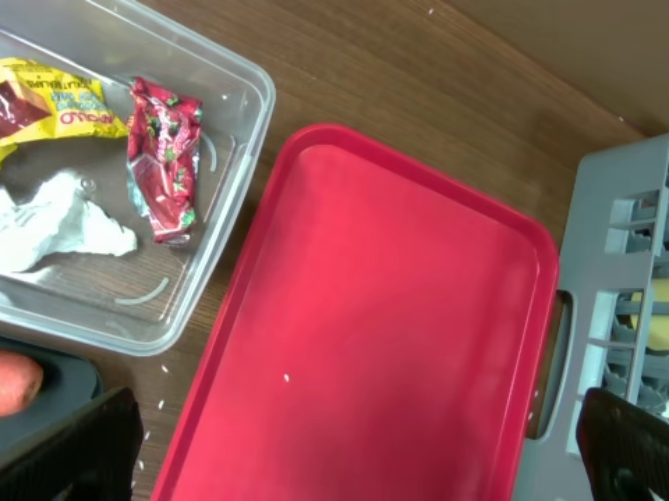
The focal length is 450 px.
What distance is the surface at (89, 423) from the camera at?
1: 2 centimetres 2: 4 centimetres 3: 8 centimetres 4: 1 centimetre
3
What is the depth value of the crumpled yellow wrapper @ (14, 103)?
1: 28 centimetres 2: 51 centimetres
1
What is the depth value of the red wrapper @ (165, 155)?
1: 11 centimetres 2: 34 centimetres 3: 19 centimetres
2
Along the viewing direction, how far away is the surface at (183, 277)?
1: 35 centimetres 2: 19 centimetres
1
Distance of the surface at (439, 221) relative to the flat red serving tray @ (363, 265)?
1: 9 centimetres 2: 6 centimetres
1
What depth does the camera see the white tissue wad @ (43, 224) at?
1: 59 centimetres 2: 31 centimetres
2
Is it more than 73 centimetres from the camera to the flat red serving tray @ (363, 265)?
1: Yes 2: No
2
